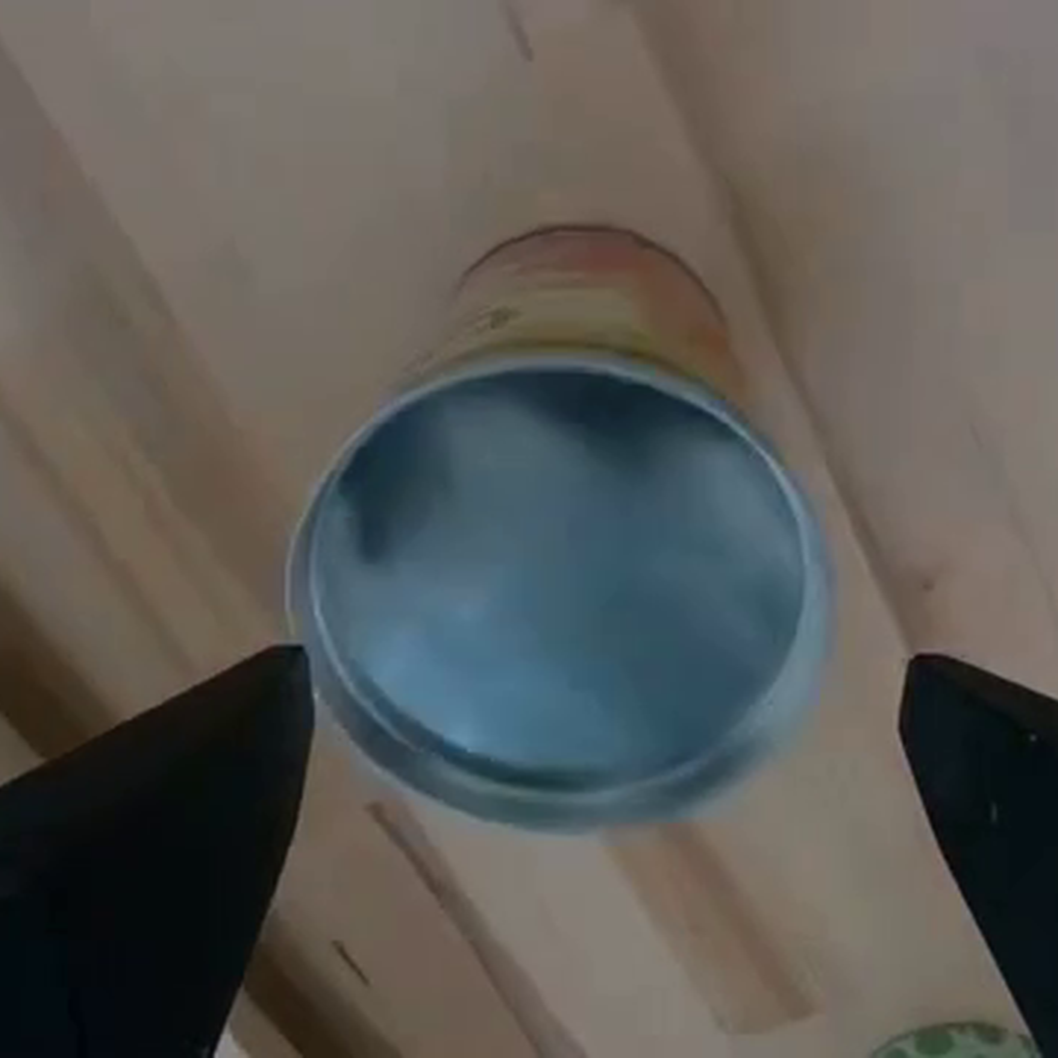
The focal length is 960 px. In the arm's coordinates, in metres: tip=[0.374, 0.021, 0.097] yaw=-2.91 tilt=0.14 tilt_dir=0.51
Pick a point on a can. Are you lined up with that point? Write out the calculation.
Can: at (559, 571)
Where the gripper would land: (659, 439)
Error right in the image ≈ -0.010 m
Error up in the image ≈ 0.013 m (as if seen from straight overhead; perspective puts the point's pixel below the landing spot)
Image right, in the arm's axes = (cos(yaw), sin(yaw)) = (cos(-2.91), sin(-2.91)) = (-0.973, -0.230)
Image up, in the arm's axes = (-sin(yaw), cos(yaw)) = (0.230, -0.973)
Move = error right × image right + error up × image up = -0.010 × (-0.973, -0.230) + 0.013 × (0.230, -0.973) = (0.013, -0.010) m
New position = tip + move = (0.374, 0.021) + (0.013, -0.010) = (0.387, 0.011) m
Length of the move = √(0.013² + (-0.010)²) = 0.016 m
Lined up (within 0.02 m)? 0.016 < 0.02, so yes
